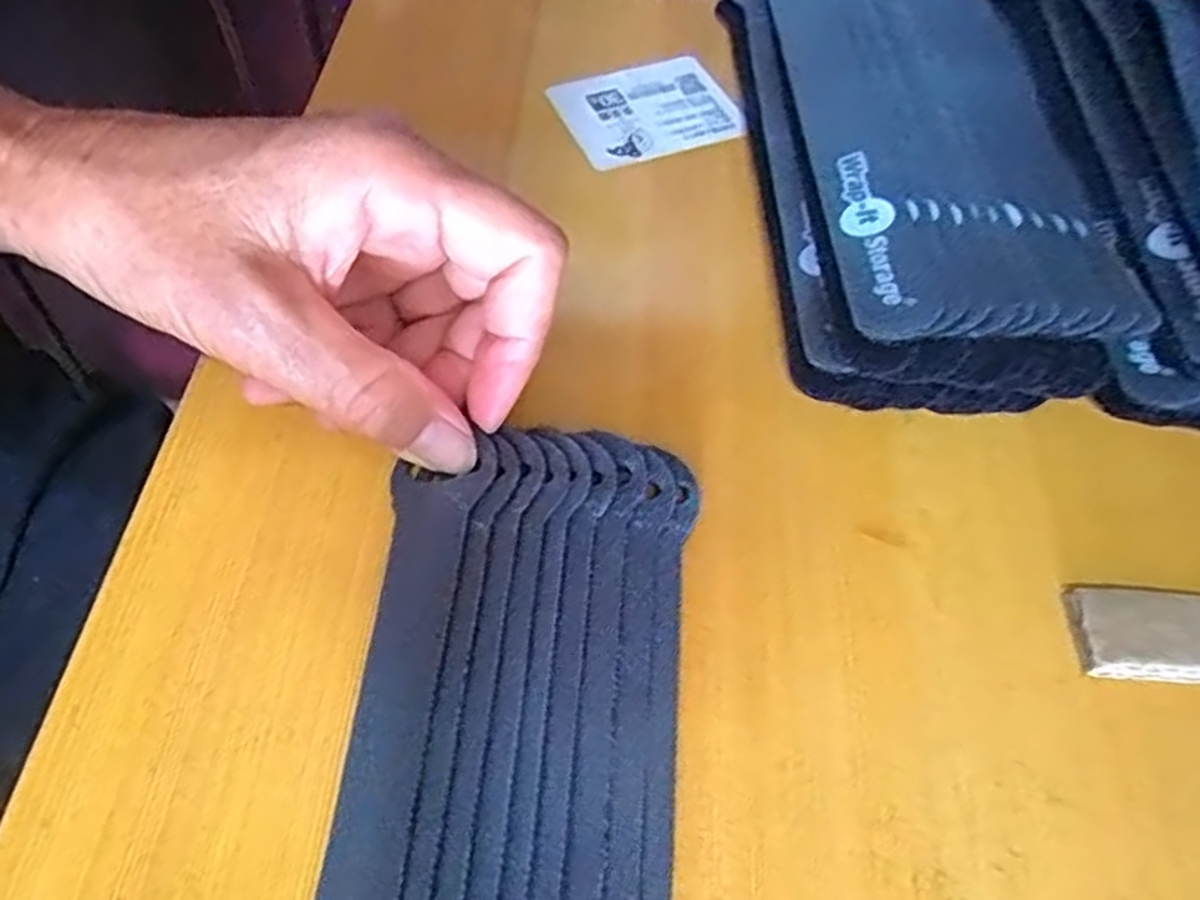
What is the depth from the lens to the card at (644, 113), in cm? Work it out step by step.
Opposite edges: (568, 131), (727, 93)
Physical span parallel to the image plane ≈ 5.8 cm
Span in pixels = √((727 − 568)² + (131 − 93)²) = 163 px
Focal length ≈ 870 px
Distance = focal length × physical span / span in pixels = 870 × 5.8 / 163 = 31.0 cm
